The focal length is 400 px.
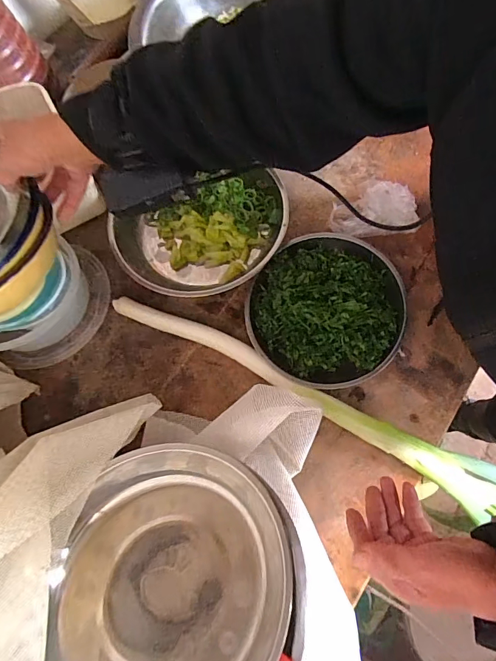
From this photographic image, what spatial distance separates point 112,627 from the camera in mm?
393

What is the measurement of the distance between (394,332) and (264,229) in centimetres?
23.0

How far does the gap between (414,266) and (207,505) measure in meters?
0.381

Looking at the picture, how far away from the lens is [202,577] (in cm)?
39.5

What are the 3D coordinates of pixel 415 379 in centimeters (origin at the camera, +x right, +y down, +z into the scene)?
(21.8, 6.1, 47.3)

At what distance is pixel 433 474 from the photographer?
1.415 ft

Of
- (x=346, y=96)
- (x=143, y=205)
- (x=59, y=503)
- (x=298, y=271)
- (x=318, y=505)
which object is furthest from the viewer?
(x=298, y=271)

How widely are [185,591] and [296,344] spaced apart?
263 millimetres

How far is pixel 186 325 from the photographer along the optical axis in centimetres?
51.9

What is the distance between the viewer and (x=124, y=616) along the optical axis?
0.395 m

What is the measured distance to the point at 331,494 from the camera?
0.456 meters

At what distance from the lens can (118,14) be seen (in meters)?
0.692

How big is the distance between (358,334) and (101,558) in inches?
13.43

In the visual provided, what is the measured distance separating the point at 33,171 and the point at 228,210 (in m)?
0.226

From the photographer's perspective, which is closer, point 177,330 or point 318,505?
point 318,505

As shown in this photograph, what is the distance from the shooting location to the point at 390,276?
0.497 metres

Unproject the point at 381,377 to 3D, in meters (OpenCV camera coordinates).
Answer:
(0.175, 0.059, 0.478)

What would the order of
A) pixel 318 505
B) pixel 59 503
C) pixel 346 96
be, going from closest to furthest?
pixel 346 96 < pixel 59 503 < pixel 318 505

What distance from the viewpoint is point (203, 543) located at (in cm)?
40.8

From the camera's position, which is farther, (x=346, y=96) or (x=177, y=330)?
(x=177, y=330)

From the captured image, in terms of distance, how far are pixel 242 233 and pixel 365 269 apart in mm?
174

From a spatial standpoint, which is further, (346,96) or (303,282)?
(303,282)

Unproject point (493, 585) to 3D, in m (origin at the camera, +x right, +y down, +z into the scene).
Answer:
(0.175, 0.179, 0.259)
